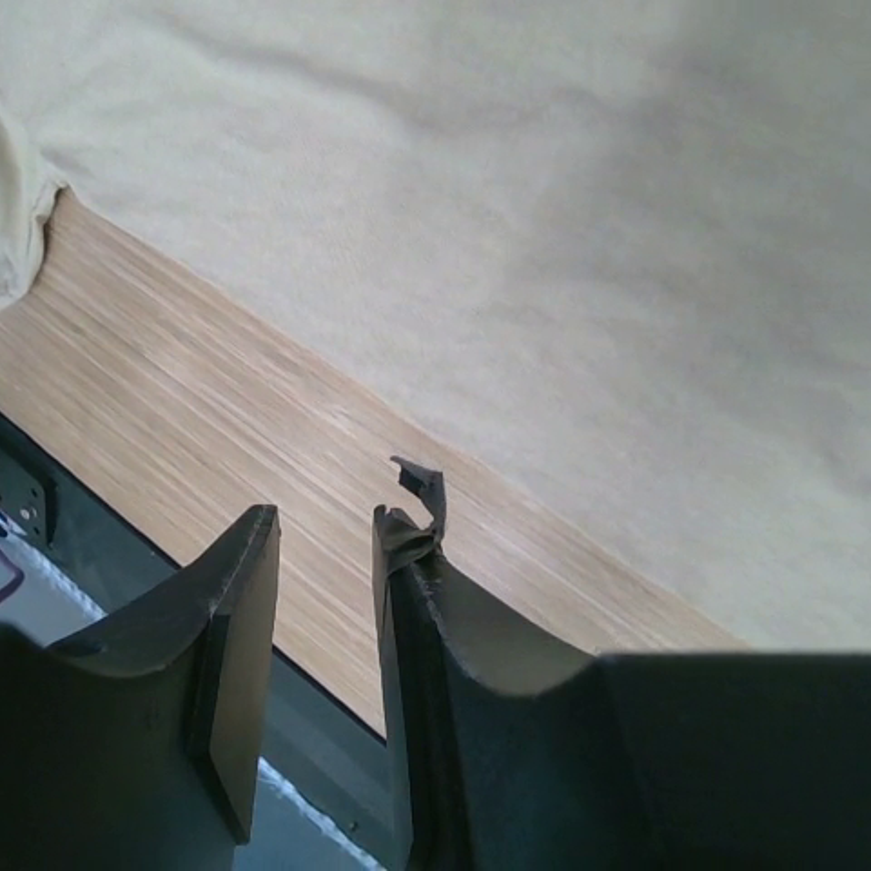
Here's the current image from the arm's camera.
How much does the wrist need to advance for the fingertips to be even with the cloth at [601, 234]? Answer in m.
0.075
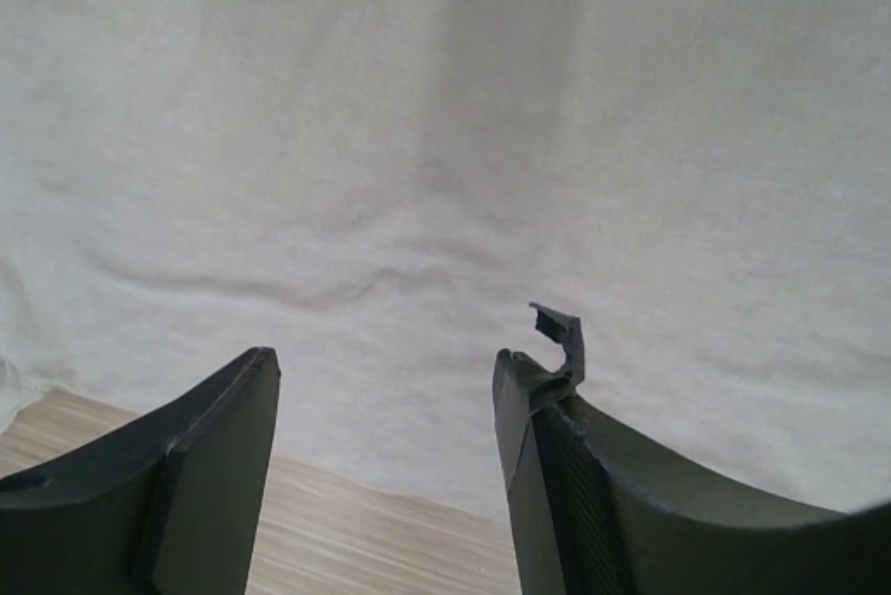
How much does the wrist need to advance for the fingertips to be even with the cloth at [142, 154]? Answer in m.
0.133
